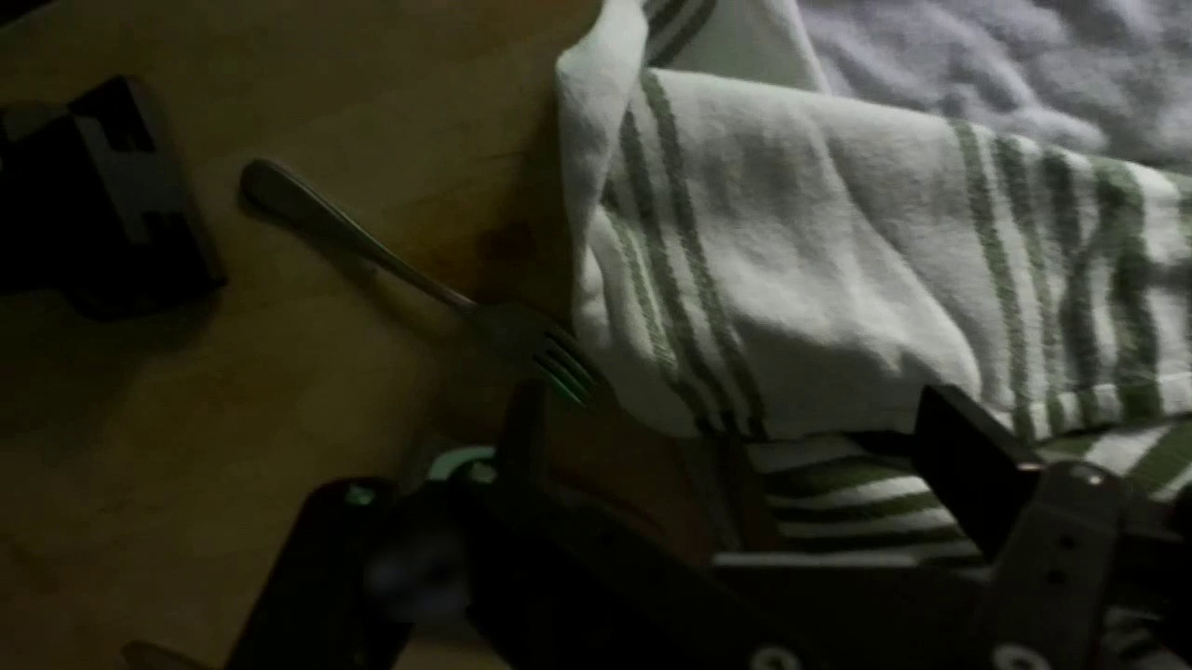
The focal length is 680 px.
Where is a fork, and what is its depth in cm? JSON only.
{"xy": [523, 333], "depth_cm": 29.7}
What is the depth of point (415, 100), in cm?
29.0
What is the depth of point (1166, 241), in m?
0.209
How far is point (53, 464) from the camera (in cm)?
37.3
